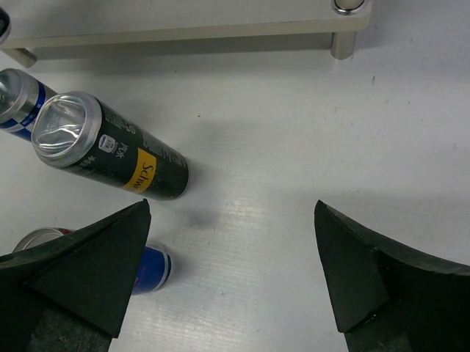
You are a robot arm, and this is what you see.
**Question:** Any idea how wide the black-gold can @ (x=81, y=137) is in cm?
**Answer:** 5.2 centimeters

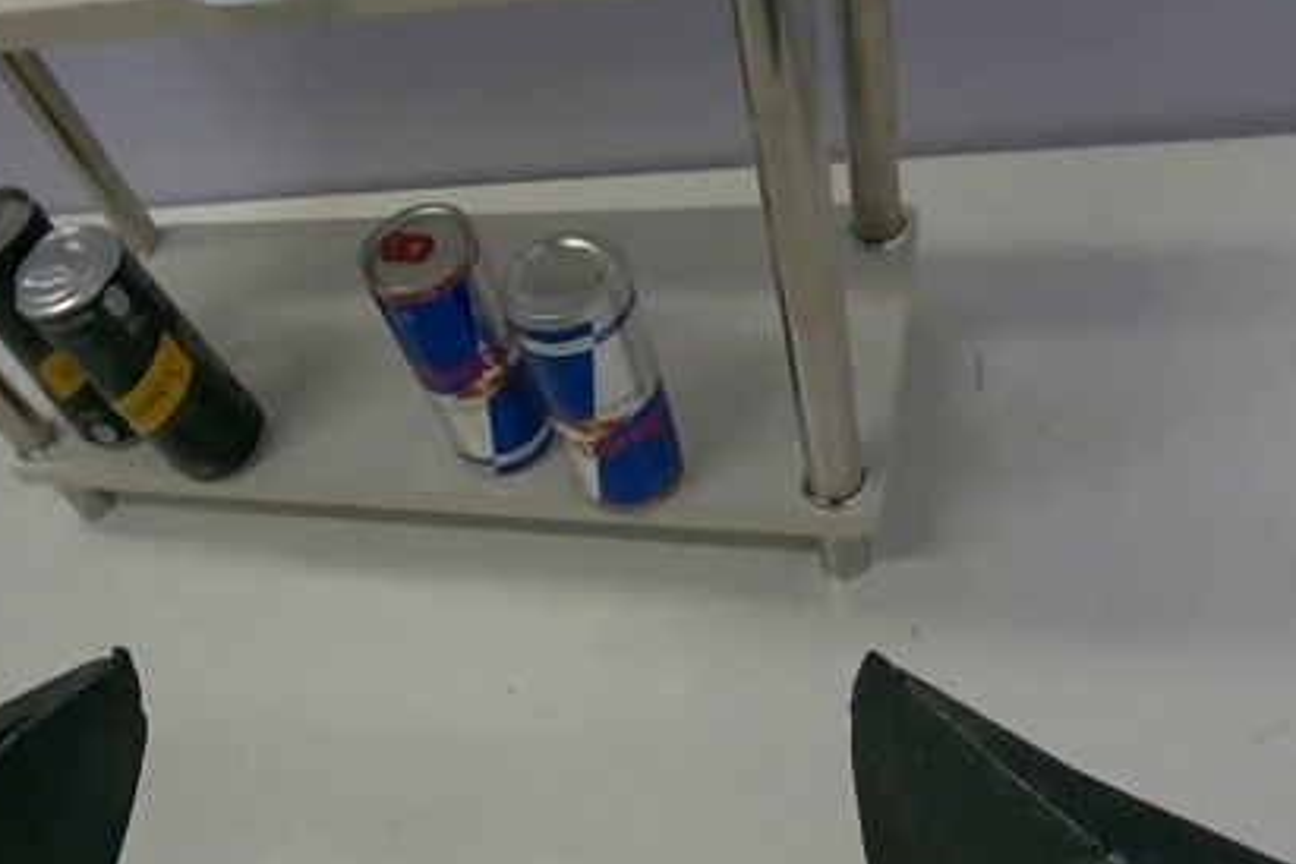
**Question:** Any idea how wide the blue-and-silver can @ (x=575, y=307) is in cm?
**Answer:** 4.7 centimeters

